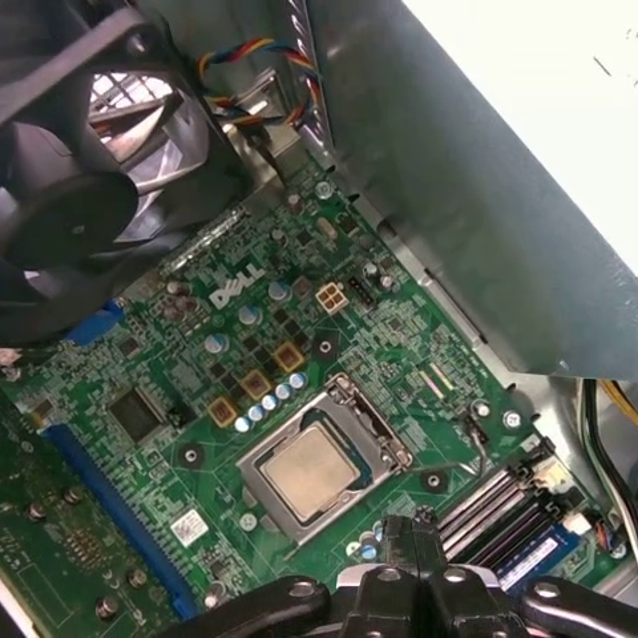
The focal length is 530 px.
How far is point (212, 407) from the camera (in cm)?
22.4
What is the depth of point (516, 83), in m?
0.096
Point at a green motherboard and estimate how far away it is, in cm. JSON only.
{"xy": [281, 395], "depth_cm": 22.4}
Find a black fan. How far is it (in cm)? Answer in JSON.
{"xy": [75, 198], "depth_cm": 12.7}
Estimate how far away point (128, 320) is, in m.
0.233
